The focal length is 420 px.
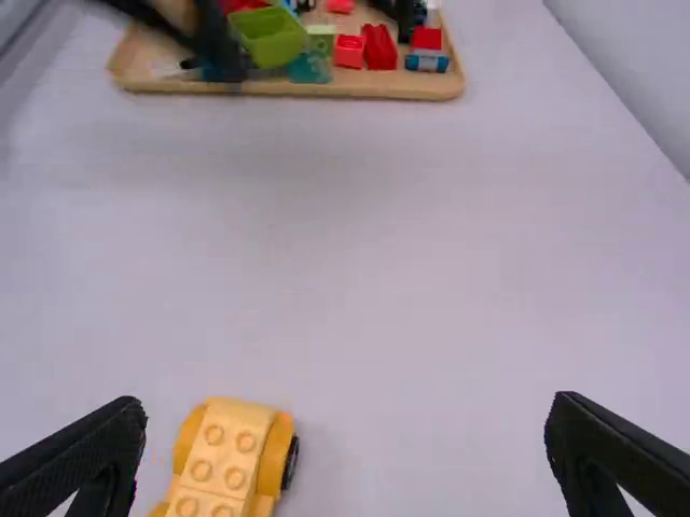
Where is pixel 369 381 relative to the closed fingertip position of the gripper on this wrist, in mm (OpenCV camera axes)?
(13, 39, 167)

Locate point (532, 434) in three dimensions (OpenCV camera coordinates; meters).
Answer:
(0.110, 0.101, 0.248)

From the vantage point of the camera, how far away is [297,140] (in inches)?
15.62

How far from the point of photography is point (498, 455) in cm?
24.1

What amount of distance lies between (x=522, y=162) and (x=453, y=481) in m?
0.29

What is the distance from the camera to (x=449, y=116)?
436 millimetres

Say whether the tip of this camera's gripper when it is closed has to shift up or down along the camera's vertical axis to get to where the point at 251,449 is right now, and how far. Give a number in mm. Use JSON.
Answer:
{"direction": "down", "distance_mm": 53}

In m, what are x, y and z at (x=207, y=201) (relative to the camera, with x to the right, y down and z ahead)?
(-0.113, -0.050, 0.344)

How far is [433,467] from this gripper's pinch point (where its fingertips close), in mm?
168

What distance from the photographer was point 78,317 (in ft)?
0.91

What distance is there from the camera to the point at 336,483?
0.745 ft

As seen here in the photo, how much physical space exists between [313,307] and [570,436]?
0.710ft

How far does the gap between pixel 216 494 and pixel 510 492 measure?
0.15 metres

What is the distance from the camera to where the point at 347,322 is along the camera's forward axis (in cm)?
28.6

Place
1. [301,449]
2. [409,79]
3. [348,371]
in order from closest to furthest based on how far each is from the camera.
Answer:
[301,449] < [348,371] < [409,79]

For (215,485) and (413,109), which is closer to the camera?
(215,485)

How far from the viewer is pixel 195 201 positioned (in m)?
0.34

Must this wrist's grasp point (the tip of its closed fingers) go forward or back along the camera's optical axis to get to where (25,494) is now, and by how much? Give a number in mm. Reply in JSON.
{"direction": "back", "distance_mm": 33}

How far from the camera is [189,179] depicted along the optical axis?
358mm

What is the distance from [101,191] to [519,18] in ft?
1.91

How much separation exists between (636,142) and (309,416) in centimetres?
42.6

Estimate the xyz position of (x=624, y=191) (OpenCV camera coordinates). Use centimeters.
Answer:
(25.5, -6.6, 38.4)

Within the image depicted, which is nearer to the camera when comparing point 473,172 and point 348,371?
point 348,371

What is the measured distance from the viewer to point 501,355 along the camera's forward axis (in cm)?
27.8

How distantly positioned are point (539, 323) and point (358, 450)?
6.06 inches

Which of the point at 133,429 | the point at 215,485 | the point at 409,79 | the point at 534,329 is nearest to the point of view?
the point at 133,429

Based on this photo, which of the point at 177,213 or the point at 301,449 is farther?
the point at 177,213
